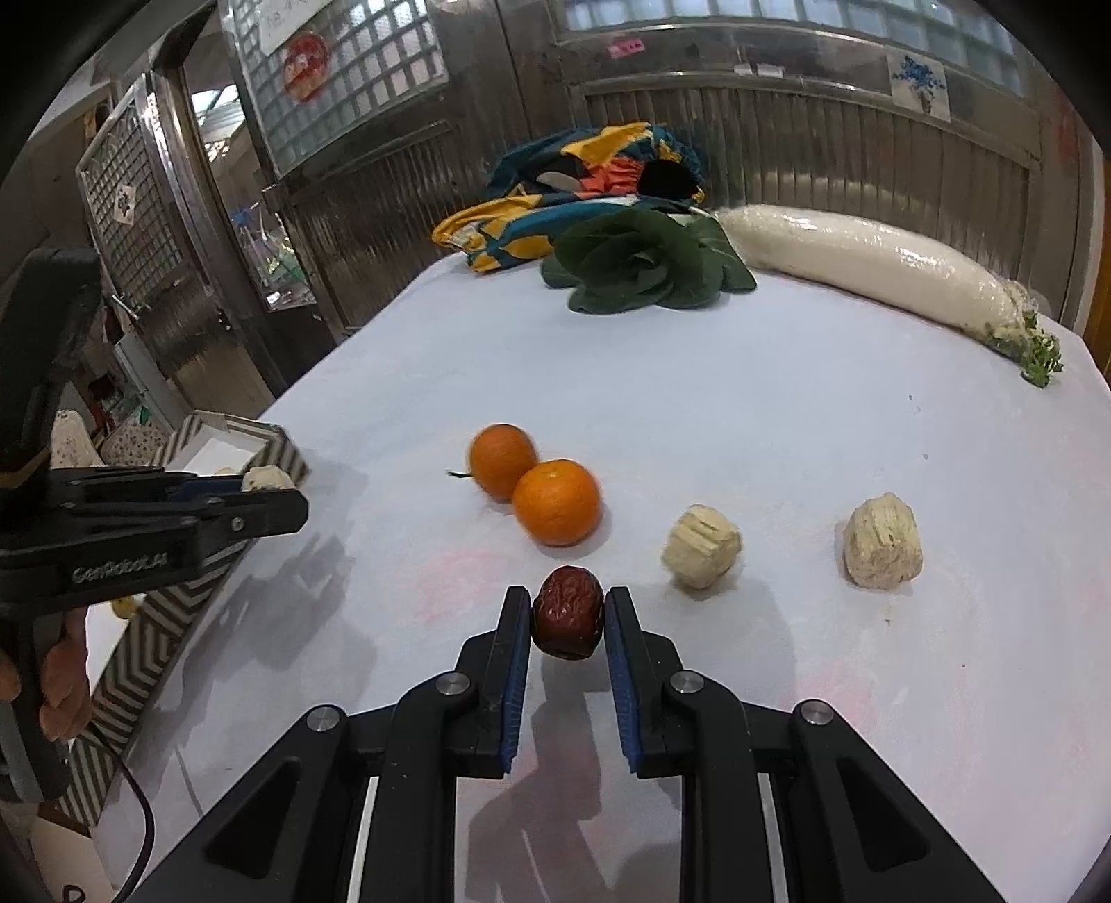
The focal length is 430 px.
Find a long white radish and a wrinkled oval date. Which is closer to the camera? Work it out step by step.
Long white radish: at (889, 264), depth ≈ 22.5 cm
Wrinkled oval date: at (569, 600), depth ≈ 11.5 cm
Comparison: 11.5 < 22.5
Closer: wrinkled oval date
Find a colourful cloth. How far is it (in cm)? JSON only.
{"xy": [549, 183], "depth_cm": 45.8}
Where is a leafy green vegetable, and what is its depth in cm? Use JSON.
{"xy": [630, 258], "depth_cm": 29.9}
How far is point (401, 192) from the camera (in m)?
0.636
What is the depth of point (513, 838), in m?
0.099
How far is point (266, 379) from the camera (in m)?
1.572
